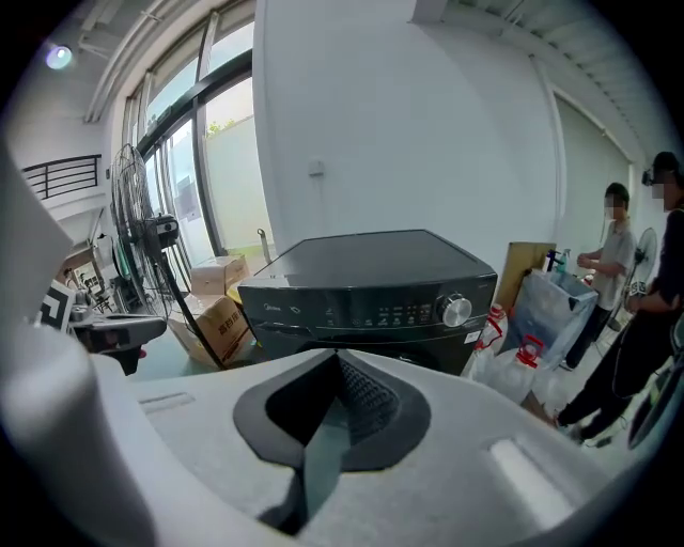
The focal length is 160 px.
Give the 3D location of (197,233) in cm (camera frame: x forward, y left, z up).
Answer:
(143.0, 160.4, 40.0)

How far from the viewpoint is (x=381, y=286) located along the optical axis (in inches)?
10.84

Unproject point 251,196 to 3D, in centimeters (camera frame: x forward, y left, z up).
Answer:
(117.7, 74.1, 61.0)

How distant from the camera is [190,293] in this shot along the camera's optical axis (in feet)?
3.655

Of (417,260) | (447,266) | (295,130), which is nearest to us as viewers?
(447,266)

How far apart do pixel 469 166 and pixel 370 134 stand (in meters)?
0.613

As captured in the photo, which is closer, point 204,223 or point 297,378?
point 297,378

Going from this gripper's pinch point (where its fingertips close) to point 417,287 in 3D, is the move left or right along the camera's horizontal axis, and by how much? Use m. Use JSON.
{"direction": "right", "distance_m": 0.140}

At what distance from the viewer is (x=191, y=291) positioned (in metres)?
1.106

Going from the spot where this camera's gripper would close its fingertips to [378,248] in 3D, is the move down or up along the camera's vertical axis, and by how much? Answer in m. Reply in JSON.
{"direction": "up", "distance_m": 0.118}

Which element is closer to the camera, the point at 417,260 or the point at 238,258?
the point at 417,260

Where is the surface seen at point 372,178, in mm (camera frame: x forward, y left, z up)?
(834, -180, 511)

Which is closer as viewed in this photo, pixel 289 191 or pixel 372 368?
pixel 372 368

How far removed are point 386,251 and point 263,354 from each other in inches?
47.57

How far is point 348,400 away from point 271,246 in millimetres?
1403

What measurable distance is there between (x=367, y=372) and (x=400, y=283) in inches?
8.55

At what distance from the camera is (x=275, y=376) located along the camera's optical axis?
0.223ft

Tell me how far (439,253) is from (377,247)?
18.6 cm

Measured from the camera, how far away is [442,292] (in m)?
0.257

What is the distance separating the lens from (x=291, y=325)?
0.345 metres

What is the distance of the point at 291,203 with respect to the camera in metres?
0.959

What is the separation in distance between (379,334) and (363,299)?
0.295 feet

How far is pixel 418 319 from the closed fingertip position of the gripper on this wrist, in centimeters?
23.8

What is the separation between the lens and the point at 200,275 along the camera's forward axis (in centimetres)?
110.2

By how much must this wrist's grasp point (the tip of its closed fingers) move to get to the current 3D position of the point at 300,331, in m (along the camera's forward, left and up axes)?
(0.239, 0.083, -0.089)

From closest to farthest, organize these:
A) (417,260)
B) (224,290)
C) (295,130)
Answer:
(417,260) → (295,130) → (224,290)

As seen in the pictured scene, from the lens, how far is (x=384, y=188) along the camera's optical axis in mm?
846
